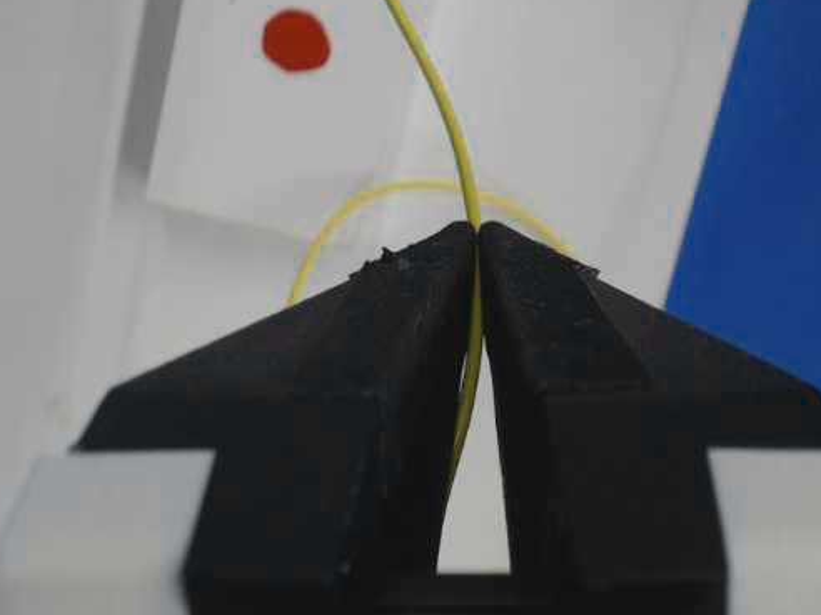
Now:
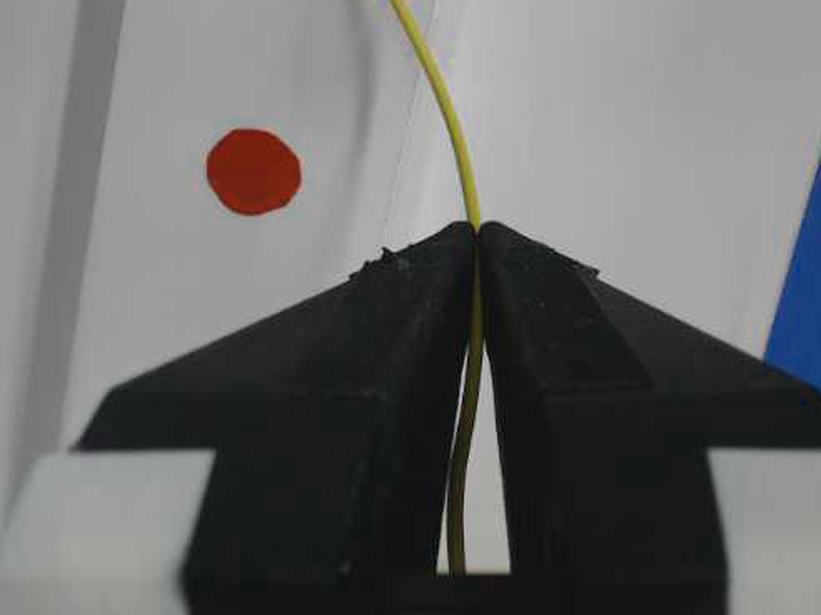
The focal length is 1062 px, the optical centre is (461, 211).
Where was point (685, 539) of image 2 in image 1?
on the gripper
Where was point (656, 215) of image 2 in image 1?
out of view
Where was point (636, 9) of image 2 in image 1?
out of view
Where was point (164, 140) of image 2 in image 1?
out of view
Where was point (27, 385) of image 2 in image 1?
[142, 18]
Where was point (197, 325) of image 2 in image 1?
out of view
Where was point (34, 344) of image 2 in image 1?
out of view
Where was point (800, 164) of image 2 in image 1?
out of view
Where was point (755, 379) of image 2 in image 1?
on the gripper
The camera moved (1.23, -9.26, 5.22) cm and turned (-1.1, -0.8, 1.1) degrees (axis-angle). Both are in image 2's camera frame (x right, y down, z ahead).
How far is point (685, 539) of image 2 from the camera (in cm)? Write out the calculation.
Same point in image 1: it moves with the camera, so can't triangulate
Depth by eye ≈ 6.4 cm
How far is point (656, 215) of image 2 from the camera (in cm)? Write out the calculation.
Same point in image 1: out of view, so can't triangulate
Depth by eye ≈ 23.1 cm
